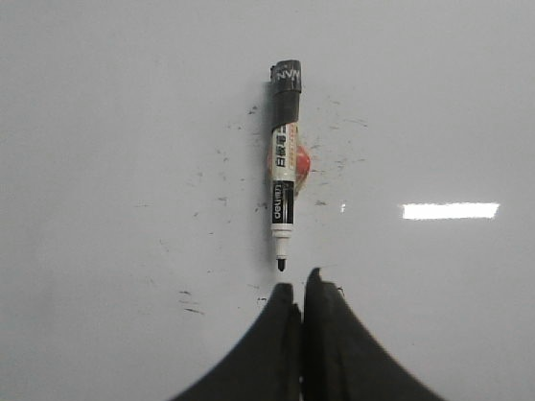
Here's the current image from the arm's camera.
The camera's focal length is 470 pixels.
1. Longest visible extent of the marker @ (286, 88)?
[A] 129 millimetres
[B] 202 millimetres
[A] 129 millimetres
2. With the gripper opened to 30 millimetres, will the marker @ (286, 88) fit between the fingers?
[A] Yes
[B] No
[A] Yes
